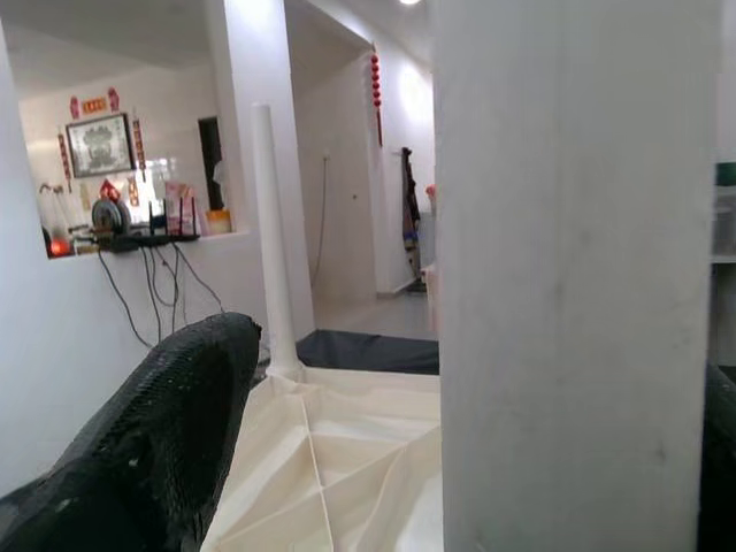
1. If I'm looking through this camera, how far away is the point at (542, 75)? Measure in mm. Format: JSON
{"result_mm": 49}
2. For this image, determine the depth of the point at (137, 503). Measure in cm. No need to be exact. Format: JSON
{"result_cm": 6}
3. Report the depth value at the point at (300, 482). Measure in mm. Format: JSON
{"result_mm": 392}
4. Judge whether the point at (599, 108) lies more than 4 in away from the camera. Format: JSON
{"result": false}
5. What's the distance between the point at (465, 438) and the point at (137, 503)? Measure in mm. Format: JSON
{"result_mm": 44}
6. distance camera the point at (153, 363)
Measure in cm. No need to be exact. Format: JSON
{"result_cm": 7}
